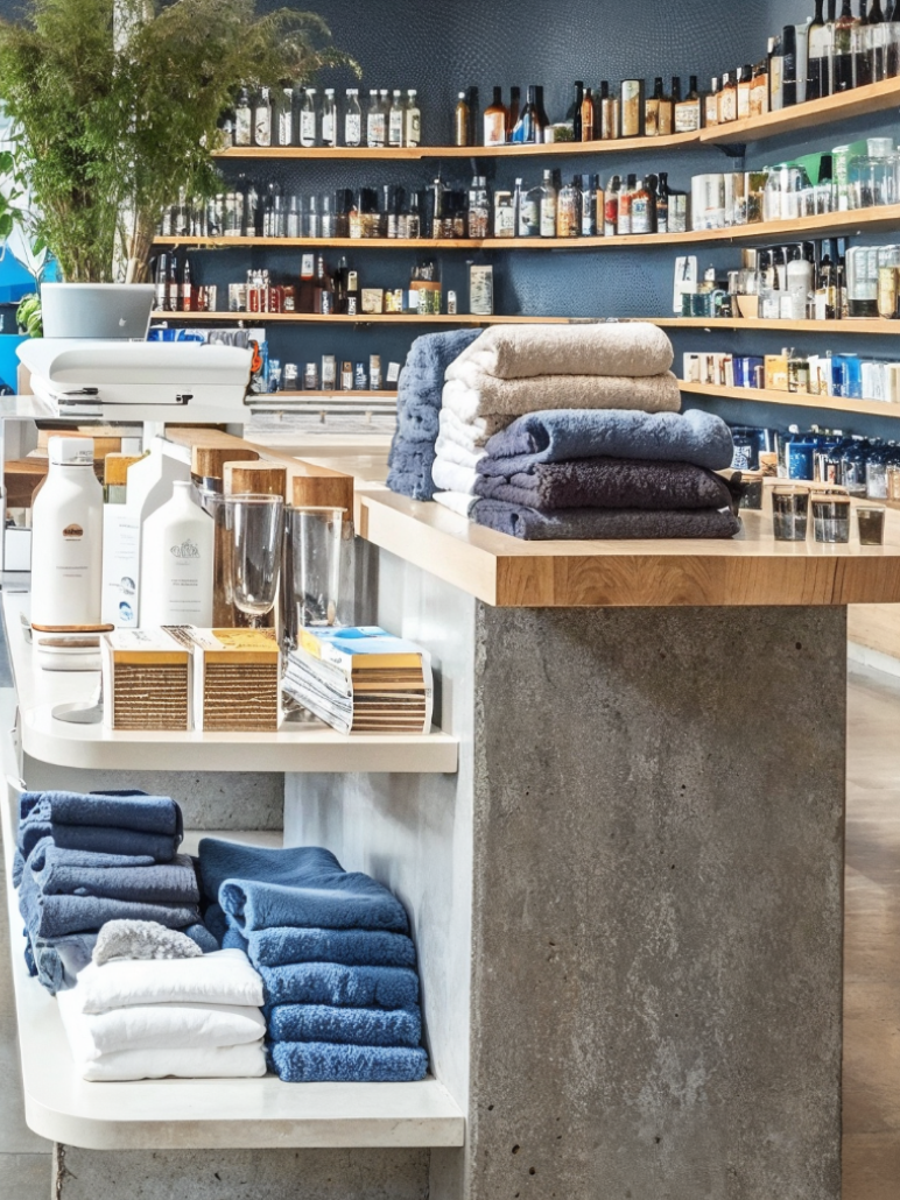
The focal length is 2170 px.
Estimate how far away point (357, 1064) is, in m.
2.666
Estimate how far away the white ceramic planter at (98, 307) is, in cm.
388.7
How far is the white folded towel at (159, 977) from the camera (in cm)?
267.4
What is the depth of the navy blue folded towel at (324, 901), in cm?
284.0
